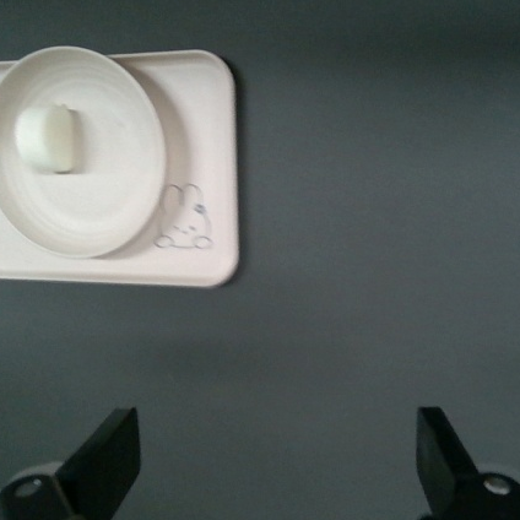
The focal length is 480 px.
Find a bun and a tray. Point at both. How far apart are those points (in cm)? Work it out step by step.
Bun: at (48, 137), depth ≈ 45.9 cm
Tray: at (205, 120), depth ≈ 44.8 cm
Gap across the image ≈ 15.6 cm
Depth gap = 45.9 − 44.8 = 1.1 cm
Distance = √(gap across the image² + depth gap²) = √(15.6² + 1.1²) = 15.6 cm
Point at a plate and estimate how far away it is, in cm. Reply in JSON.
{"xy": [107, 200], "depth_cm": 48.0}
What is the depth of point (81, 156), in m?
0.478
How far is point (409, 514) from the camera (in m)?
0.478
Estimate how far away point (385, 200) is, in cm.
43.2
